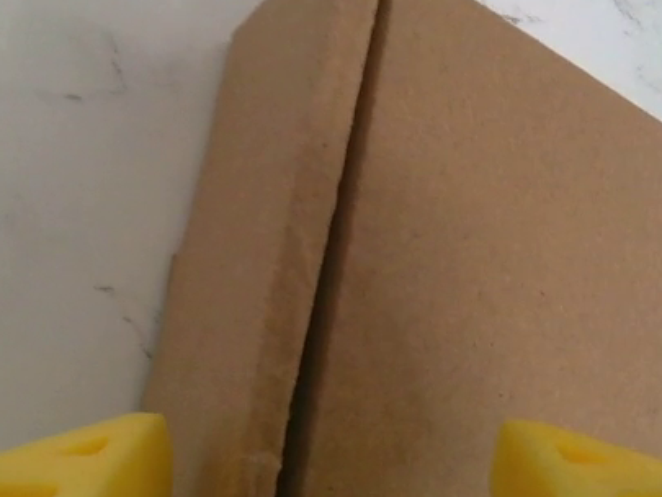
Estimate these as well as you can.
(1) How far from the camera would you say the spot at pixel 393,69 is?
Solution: 0.10m
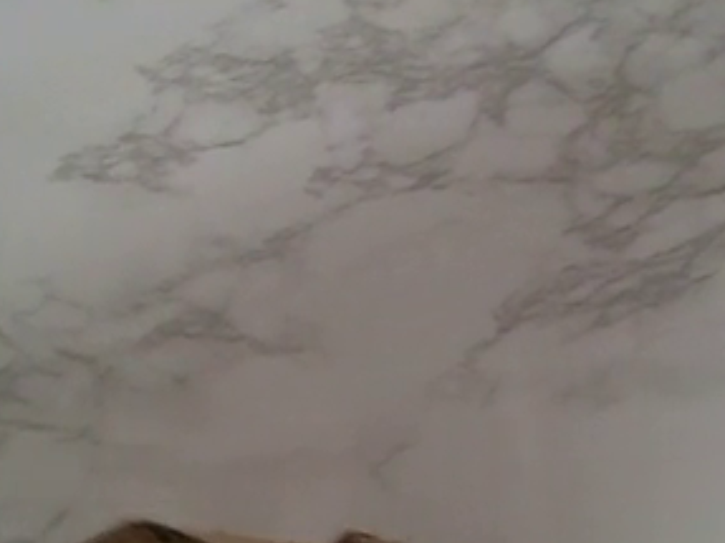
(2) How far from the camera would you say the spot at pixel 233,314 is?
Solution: 0.35m
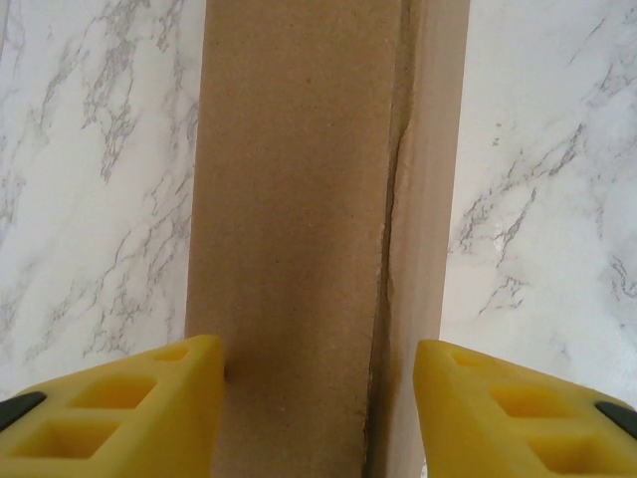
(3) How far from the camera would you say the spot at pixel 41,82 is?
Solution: 0.36m
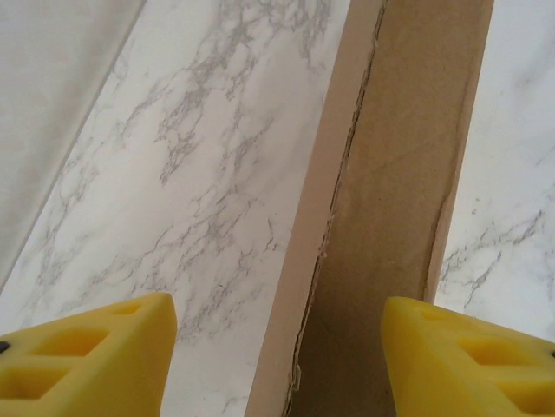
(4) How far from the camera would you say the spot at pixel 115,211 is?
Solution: 0.39m
